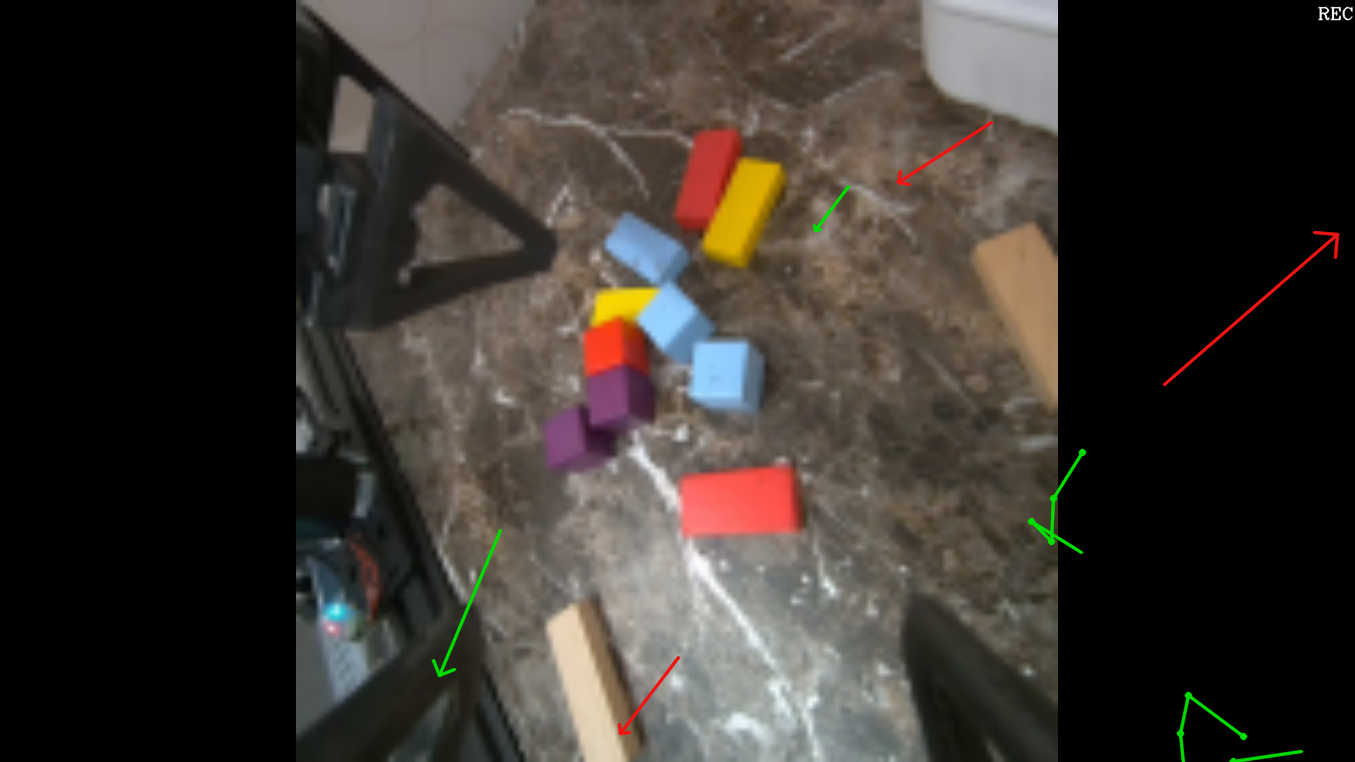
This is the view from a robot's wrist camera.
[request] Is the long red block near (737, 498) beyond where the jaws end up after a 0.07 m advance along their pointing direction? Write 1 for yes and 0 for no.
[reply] 1
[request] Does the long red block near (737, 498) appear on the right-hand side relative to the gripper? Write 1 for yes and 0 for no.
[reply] 1
